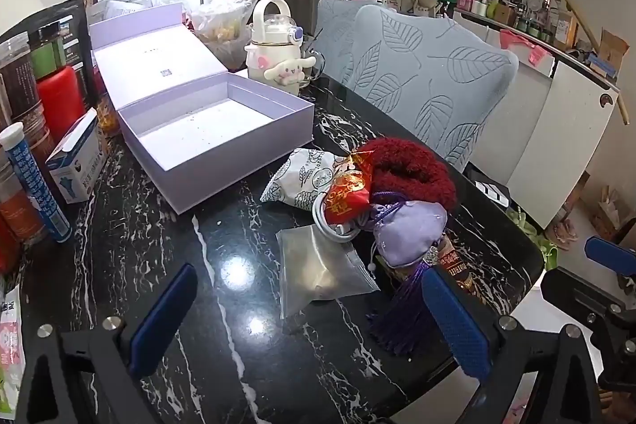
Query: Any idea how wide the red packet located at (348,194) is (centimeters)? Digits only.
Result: 3.4
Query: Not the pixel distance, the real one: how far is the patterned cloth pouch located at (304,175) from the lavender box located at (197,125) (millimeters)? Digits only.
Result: 241
